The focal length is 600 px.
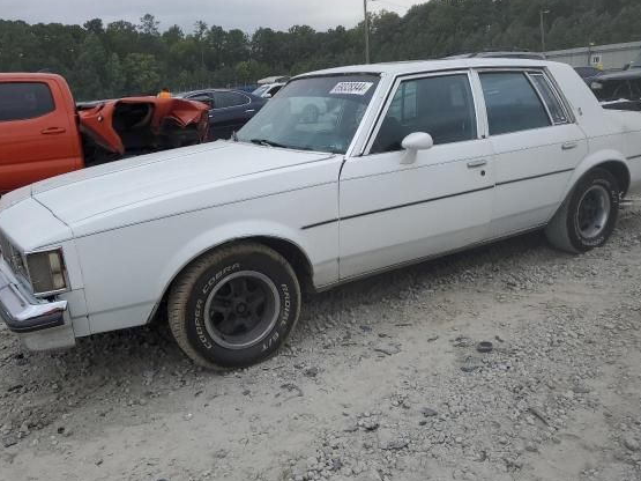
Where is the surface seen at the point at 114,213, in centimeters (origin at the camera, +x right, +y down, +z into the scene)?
(-100, -13, 291)

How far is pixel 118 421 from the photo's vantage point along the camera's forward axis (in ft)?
9.75

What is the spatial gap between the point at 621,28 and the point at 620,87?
57.8 m

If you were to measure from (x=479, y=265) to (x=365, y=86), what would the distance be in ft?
5.99

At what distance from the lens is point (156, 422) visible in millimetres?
2948

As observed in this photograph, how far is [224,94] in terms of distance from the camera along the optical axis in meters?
12.5

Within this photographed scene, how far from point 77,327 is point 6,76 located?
18.2ft

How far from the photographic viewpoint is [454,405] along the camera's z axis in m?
2.93

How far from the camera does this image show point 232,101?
39.8 ft

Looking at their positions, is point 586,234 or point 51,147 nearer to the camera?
point 586,234

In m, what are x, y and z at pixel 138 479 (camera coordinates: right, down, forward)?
(-0.77, 1.01, 2.53)

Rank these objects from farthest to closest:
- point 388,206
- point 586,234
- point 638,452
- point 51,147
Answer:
point 51,147 > point 586,234 > point 388,206 > point 638,452

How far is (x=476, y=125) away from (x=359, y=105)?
90cm

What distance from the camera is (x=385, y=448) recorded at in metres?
2.64

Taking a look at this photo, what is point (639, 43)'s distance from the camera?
42.0 meters

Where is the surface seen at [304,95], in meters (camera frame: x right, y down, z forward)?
(-0.11, -1.03, 4.25)

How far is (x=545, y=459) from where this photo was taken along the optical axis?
99.6 inches

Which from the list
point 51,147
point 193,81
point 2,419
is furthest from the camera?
point 193,81

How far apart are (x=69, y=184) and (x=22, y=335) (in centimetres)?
111

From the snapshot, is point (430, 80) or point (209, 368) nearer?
point (209, 368)

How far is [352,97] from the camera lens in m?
3.86

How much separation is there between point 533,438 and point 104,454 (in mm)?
1937

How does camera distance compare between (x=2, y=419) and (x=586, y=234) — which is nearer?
(x=2, y=419)
